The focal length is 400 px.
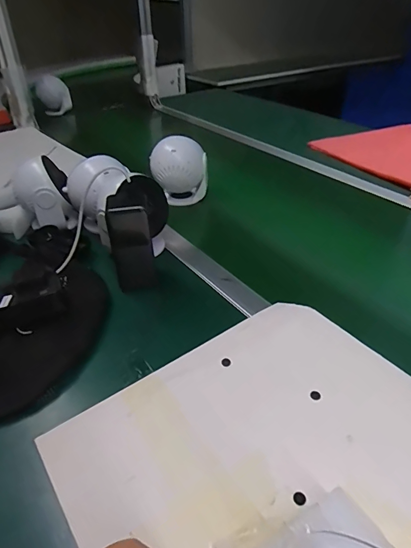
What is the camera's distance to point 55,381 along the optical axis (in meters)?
0.436

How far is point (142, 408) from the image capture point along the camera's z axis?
1.337 ft

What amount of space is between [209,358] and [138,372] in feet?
0.270

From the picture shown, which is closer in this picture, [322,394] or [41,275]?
[322,394]

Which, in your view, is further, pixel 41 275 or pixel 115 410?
pixel 41 275

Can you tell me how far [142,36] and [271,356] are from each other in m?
1.252

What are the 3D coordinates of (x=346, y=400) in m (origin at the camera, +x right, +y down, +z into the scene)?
(0.144, 0.129, 0.406)

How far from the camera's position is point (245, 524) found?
0.311 m

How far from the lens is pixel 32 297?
19.33 inches

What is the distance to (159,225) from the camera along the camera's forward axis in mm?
624

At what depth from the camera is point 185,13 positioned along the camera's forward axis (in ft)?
6.055

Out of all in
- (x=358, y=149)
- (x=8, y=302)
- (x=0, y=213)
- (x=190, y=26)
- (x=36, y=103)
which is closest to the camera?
(x=8, y=302)

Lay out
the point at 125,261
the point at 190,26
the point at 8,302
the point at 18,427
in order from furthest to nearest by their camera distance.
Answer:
the point at 190,26, the point at 125,261, the point at 8,302, the point at 18,427

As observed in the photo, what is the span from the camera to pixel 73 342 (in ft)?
1.577

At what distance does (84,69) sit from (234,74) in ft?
2.590

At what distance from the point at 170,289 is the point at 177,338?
0.078 meters

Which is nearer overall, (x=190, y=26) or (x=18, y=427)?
(x=18, y=427)

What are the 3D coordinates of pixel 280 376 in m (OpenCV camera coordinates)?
(0.081, 0.112, 0.431)

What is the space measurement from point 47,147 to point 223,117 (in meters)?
0.621

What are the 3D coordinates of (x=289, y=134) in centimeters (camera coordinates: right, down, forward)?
(28.7, -47.6, 134.9)

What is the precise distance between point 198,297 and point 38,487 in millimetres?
333

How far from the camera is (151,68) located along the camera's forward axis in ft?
4.504

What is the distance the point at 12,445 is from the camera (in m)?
0.378
